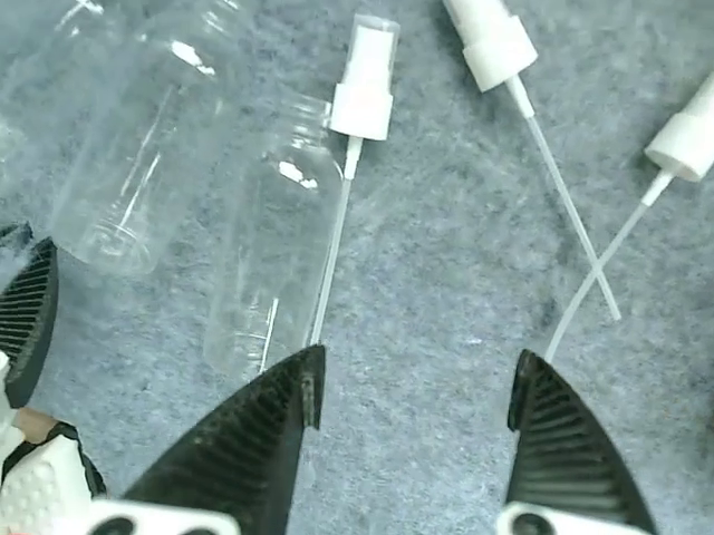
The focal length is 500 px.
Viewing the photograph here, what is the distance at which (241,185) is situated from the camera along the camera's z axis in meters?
0.213

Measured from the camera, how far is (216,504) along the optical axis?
0.080 metres

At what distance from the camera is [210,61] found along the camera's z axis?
198mm

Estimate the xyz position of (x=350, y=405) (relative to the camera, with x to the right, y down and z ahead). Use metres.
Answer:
(-0.009, 0.066, 0.244)

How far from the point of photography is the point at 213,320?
231 millimetres

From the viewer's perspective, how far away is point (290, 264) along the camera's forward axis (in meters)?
0.223

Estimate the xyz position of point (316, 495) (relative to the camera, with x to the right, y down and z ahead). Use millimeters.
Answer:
(-28, 117, 260)

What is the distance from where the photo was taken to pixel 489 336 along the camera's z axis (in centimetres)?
23.1

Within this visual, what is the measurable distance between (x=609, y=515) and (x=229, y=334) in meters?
0.187

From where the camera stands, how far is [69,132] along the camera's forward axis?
20.8cm

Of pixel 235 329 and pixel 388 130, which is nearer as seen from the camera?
pixel 388 130

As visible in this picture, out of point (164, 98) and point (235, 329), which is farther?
point (235, 329)

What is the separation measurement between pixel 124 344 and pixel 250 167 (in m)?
0.104

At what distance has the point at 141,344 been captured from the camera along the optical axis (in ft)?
0.773

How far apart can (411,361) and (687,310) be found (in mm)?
125

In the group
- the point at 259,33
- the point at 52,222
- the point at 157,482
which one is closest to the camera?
the point at 157,482

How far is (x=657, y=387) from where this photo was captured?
0.235m

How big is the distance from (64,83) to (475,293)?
0.192m

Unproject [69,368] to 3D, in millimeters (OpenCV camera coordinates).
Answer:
(-142, 47, 239)

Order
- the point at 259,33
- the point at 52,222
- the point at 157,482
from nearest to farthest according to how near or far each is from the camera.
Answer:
1. the point at 157,482
2. the point at 259,33
3. the point at 52,222

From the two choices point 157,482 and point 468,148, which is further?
point 468,148

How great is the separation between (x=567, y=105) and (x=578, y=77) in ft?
0.035

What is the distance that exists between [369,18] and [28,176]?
157 millimetres
